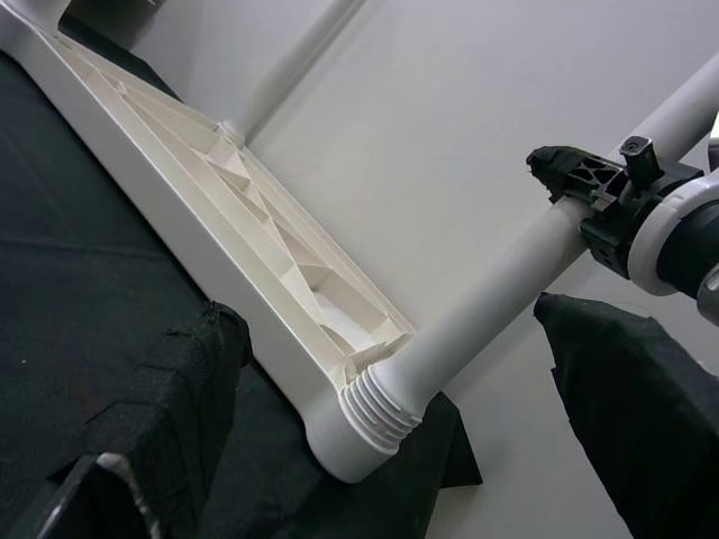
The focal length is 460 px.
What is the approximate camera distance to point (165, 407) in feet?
0.208

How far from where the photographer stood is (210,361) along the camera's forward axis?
0.081 m

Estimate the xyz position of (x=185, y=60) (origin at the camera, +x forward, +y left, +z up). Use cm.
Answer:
(77.6, 30.8, 36.4)

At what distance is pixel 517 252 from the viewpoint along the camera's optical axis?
280 mm

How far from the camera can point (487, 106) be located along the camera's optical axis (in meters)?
0.650

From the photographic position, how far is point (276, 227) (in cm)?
51.3

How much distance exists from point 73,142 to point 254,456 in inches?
11.58

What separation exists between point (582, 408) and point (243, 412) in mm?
219

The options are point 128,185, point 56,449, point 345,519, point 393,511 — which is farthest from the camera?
point 128,185

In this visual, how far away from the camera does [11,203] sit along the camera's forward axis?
24.5cm

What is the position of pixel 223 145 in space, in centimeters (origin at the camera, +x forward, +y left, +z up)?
(64.6, 20.2, 17.9)

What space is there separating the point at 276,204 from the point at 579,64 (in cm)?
45.8

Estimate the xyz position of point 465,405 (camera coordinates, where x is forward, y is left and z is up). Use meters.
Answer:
(0.647, -0.145, -0.194)

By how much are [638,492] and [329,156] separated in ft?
2.219

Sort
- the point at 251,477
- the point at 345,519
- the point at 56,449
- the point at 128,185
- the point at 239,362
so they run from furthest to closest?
the point at 128,185
the point at 345,519
the point at 251,477
the point at 56,449
the point at 239,362

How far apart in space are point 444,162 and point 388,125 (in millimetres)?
104

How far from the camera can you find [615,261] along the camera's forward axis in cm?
25.0

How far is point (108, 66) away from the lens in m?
0.482

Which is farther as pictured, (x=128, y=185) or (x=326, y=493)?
(x=128, y=185)

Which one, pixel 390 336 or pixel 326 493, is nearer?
pixel 326 493

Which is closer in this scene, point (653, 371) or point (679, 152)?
point (653, 371)

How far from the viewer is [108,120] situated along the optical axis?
1.224ft

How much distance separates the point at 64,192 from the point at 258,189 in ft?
1.075
